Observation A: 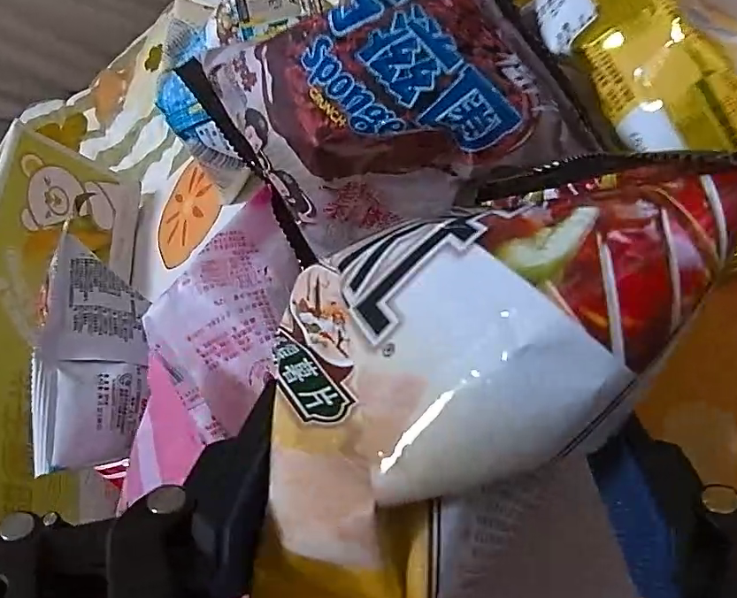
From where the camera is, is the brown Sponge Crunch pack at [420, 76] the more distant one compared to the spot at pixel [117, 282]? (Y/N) N
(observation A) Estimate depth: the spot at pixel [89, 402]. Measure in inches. 6.9 inches
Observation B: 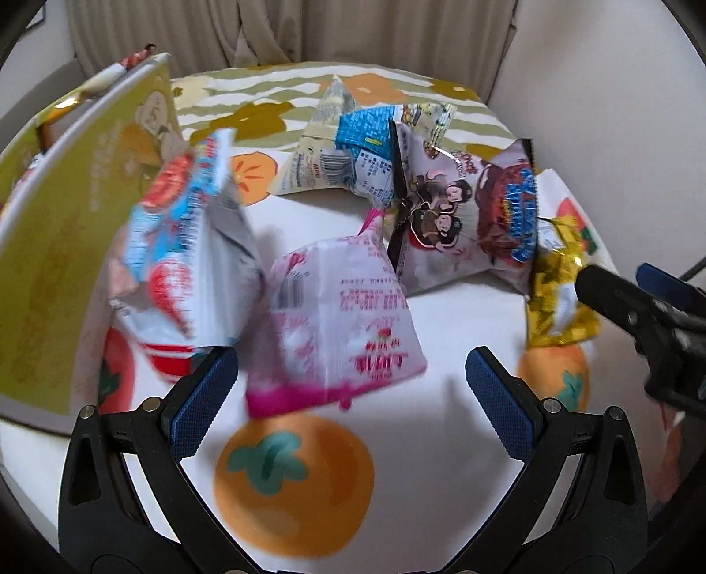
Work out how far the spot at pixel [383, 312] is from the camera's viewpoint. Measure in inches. 5.1 inches
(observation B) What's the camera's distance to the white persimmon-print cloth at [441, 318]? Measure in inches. 6.7 inches
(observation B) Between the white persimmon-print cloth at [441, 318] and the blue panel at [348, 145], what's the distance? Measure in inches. 4.9 inches
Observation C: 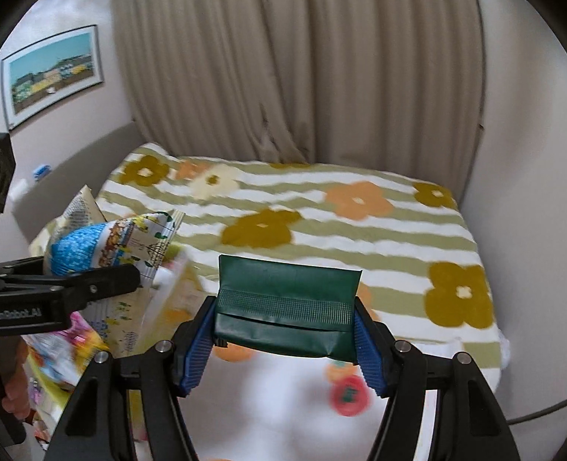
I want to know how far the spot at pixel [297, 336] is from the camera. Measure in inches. 3.7 inches
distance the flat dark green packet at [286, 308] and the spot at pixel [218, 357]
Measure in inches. 10.4 inches
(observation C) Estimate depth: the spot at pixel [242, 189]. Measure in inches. 40.7 inches
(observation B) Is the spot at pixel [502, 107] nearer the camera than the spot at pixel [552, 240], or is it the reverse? the spot at pixel [552, 240]
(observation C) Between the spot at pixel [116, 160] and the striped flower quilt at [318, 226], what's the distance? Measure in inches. 51.2 inches
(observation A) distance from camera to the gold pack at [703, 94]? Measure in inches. 3.7 inches
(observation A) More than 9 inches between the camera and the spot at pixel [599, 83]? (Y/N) N
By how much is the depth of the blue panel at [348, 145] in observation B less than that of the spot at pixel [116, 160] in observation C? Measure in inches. 37.4 inches
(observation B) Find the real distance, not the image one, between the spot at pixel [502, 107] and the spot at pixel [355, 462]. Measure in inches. 52.1 inches
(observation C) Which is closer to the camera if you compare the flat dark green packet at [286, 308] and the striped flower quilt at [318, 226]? the flat dark green packet
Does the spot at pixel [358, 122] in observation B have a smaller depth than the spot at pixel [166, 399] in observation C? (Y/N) N
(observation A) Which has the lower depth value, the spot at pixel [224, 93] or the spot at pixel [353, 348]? the spot at pixel [353, 348]
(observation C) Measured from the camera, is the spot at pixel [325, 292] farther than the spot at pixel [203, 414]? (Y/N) N
